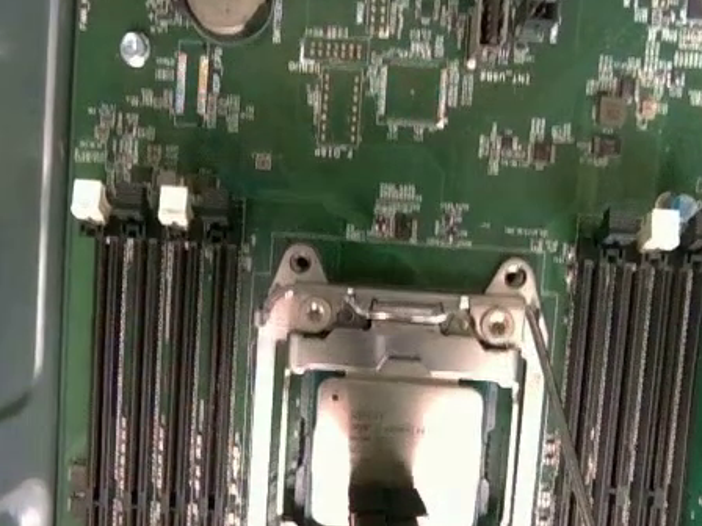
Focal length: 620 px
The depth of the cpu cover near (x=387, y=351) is 15.7 cm.
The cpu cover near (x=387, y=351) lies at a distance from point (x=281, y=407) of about 3.2 cm.
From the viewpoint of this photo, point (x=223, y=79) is 16.1 cm away.
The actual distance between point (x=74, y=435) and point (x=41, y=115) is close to 8.5 cm.
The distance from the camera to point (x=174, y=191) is 14.4 cm.
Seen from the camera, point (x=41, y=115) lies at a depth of 15.4 cm.
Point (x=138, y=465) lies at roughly 16.4 cm from the camera.
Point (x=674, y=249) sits 15.4 cm from the camera.
